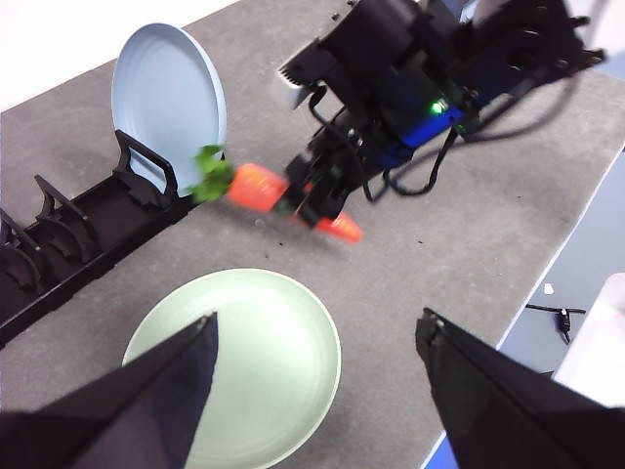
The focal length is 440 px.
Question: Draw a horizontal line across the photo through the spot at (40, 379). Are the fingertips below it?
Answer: No

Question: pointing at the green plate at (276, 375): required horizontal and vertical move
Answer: Left by 4.1 centimetres, down by 20.3 centimetres

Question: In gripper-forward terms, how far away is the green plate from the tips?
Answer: 23.6 centimetres

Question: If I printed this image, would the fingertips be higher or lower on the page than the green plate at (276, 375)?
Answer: Higher

